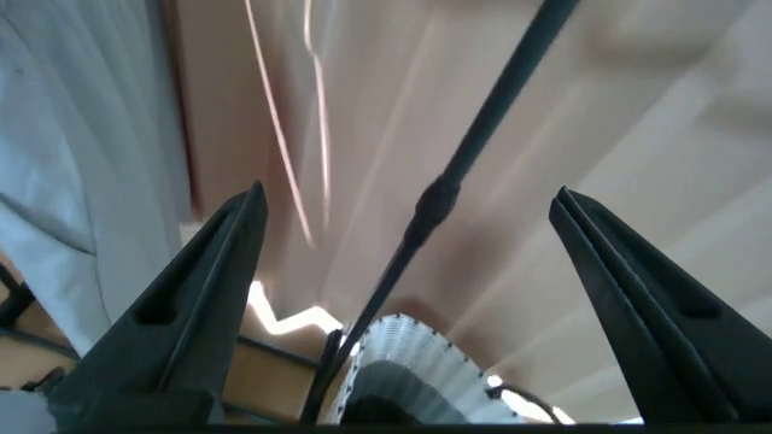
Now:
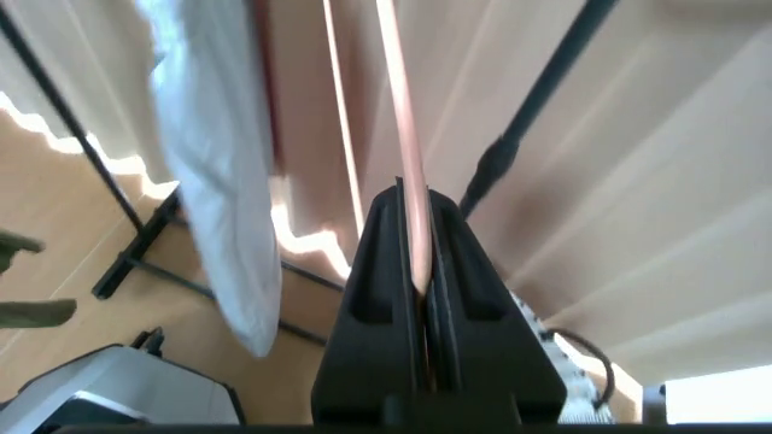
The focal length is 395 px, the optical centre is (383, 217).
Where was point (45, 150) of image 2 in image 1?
out of view
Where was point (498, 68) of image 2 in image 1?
[436, 115]
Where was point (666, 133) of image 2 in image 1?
[595, 183]
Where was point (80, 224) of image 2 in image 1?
out of view
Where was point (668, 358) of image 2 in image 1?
[603, 403]
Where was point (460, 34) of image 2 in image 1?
[397, 79]
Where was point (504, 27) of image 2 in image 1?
[442, 74]
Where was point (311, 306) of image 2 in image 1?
[234, 370]
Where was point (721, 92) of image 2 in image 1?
[641, 146]
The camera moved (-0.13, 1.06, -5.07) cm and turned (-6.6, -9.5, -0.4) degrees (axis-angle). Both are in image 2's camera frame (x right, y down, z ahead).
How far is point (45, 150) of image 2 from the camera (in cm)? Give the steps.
In image 1: out of view, so can't triangulate
Depth by eye ≈ 120.8 cm
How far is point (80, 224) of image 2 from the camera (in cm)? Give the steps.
In image 1: out of view, so can't triangulate
Depth by eye ≈ 113.1 cm
